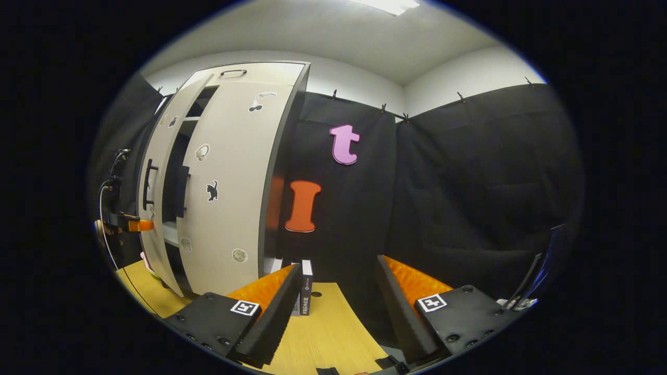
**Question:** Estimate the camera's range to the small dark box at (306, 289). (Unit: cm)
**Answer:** Around 55.0 cm

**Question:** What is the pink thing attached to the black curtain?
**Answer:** It is a pink cutout of a lowercase letter t.

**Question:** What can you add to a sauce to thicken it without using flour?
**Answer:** A cornstarch slurry

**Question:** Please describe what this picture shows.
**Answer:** A fisheye view past a gripper's two black-and-orange fingers shows a pale cabinet with stickers, a yellowish wooden surface, and black curtains with colorful letters on them.

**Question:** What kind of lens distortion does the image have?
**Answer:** Strong fisheye distortion with dark edges

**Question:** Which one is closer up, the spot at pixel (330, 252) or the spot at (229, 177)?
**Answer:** The spot at (229, 177)

